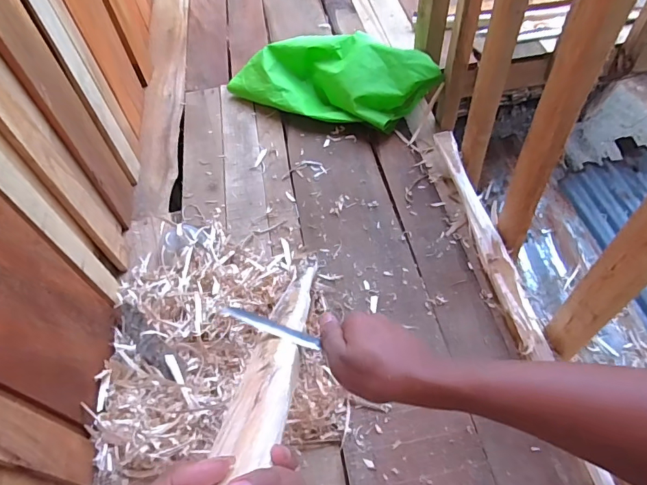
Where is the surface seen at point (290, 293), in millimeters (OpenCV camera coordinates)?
(-44, 68, 582)

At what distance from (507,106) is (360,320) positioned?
2.016 ft

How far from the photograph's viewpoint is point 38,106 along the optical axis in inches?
26.30

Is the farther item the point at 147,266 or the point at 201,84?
the point at 201,84

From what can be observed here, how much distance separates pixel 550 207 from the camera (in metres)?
1.38

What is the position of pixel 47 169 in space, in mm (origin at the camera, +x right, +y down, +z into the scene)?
(-405, -107, 645)

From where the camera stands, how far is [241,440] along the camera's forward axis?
0.923ft

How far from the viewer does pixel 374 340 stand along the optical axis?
383 millimetres

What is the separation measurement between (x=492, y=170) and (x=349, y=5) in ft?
2.79

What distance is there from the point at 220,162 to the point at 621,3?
2.532 ft

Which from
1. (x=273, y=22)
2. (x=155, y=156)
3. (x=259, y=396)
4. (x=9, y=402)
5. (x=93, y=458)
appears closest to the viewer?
(x=259, y=396)

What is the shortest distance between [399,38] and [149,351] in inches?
43.33

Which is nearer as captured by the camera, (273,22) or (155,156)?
(155,156)

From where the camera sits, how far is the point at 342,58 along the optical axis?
1.03 meters

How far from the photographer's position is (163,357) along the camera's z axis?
65.9 centimetres

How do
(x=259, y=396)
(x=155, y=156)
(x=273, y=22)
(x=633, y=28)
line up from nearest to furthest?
(x=259, y=396)
(x=155, y=156)
(x=633, y=28)
(x=273, y=22)

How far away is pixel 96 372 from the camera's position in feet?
2.22

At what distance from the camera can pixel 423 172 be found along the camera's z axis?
0.94 metres

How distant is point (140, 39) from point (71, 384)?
0.98m

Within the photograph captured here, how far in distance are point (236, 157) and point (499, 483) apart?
0.80 m

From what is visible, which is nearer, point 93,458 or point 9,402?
point 9,402

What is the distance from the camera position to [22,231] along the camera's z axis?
0.55m

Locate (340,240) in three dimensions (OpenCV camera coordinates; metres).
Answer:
(0.033, -0.003, 0.841)
